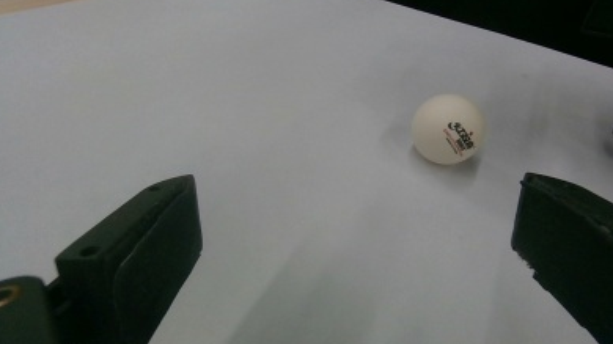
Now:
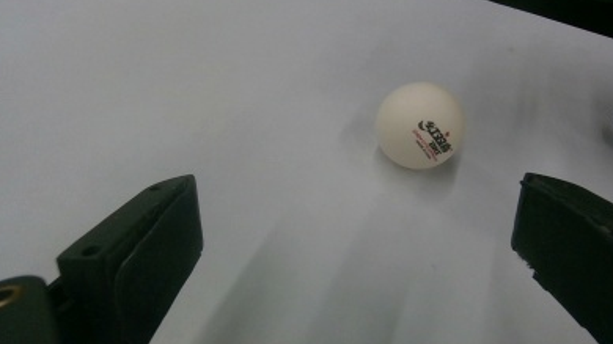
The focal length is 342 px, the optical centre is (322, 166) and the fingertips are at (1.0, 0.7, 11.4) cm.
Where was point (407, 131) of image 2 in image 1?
[438, 131]
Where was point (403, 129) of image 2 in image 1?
[435, 129]
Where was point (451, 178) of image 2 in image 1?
[473, 173]
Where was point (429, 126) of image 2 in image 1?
[457, 126]
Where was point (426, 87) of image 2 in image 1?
[454, 97]
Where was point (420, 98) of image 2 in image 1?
[448, 105]
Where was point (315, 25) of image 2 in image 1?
[356, 50]
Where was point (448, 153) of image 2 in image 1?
[472, 149]
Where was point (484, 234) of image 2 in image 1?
[498, 225]
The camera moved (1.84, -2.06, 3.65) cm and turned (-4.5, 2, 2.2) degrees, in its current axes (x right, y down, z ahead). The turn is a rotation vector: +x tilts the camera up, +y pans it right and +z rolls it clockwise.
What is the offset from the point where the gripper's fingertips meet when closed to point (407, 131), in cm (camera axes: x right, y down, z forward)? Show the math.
Match in image 1: (438, 131)
Lens distortion: small
Corrected for the turn = (438, 131) rotated by (4.5, -2, -2.2) degrees = (424, 100)
Disparity in y = 100 − 131 = -31 px
Pixels from centre = 100 − 166 = -66 px
Depth = (focal length × move down − pixels from centre × move ahead) / disparity = (342 × (-2.06) − (-66) × 3.65) / (-31) = (-704.52 − (-240.9)) / (-31) = -463.62 / (-31) = 15.0 cm
Right of the camera = (x − centre x) × depth / focal length = (407 − 322) × 15.0 / 342 = 3.7 cm
Down from the camera = (y − centre y) × depth / focal length = (131 − 166) × 15.0 / 342 = -1.5 cm
From the fingertips = (right, down, depth) − fingertips = (3.7, -1.5, 15.0) − (1.0, 0.7, 11.4) = (2.7, -2.2, 3.6) cm
Would closing now pinch that exact spot? no
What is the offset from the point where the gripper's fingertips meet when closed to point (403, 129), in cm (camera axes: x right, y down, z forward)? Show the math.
Match in image 1: (435, 129)
Lens distortion: small
Corrected for the turn = (435, 129) rotated by (4.5, -2, -2.2) degrees = (421, 98)
Disparity in y = 98 − 129 = -31 px
Pixels from centre = 98 − 166 = -68 px
Depth = (focal length × move down − pixels from centre × move ahead) / disparity = (342 × (-2.06) − (-68) × 3.65) / (-31) = (-704.52 − (-248.2)) / (-31) = -456.32 / (-31) = 14.7 cm
Right of the camera = (x − centre x) × depth / focal length = (403 − 322) × 14.7 / 342 = 3.5 cm
Down from the camera = (y − centre y) × depth / focal length = (129 − 166) × 14.7 / 342 = -1.6 cm
From the fingertips = (right, down, depth) − fingertips = (3.5, -1.6, 14.7) − (1.0, 0.7, 11.4) = (2.5, -2.3, 3.3) cm
Would closing now pinch that exact spot? no
